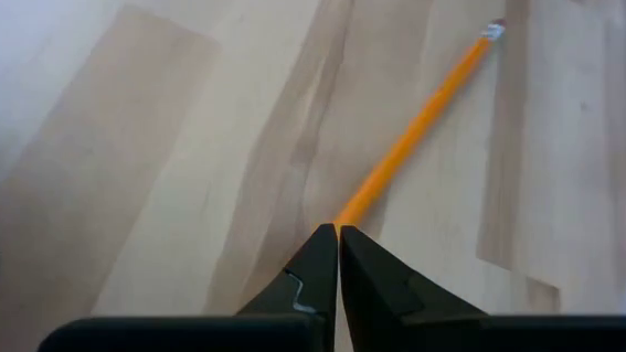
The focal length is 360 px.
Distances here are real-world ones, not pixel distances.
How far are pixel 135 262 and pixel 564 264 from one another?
0.192 metres

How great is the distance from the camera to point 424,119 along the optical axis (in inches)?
6.89

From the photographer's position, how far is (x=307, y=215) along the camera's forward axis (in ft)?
0.485

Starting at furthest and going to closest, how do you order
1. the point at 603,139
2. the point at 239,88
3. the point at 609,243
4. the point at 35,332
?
the point at 603,139
the point at 609,243
the point at 239,88
the point at 35,332

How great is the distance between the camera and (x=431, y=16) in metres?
0.207

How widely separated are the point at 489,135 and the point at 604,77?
0.108 m

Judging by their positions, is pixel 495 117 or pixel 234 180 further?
pixel 495 117

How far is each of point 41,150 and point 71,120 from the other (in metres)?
0.015

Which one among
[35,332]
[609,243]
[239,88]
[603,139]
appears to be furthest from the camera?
[603,139]

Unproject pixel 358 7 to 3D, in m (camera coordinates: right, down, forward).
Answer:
(0.024, -0.092, 0.194)

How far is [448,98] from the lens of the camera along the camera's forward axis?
0.187 meters

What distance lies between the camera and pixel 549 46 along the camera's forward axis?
0.739ft

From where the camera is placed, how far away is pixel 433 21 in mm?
206

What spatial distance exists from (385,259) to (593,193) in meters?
0.176

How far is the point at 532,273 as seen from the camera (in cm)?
16.7

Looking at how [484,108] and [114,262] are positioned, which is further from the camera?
[484,108]

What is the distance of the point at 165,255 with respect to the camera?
0.422ft

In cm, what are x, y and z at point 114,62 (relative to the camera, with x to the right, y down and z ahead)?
(-8.4, -4.8, 14.8)

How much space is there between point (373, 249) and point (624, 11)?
0.300 metres

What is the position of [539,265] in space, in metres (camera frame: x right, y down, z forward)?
(0.107, 0.042, 0.170)

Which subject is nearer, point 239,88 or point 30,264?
point 30,264

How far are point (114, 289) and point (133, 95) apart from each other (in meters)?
0.077

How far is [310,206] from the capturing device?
150 mm
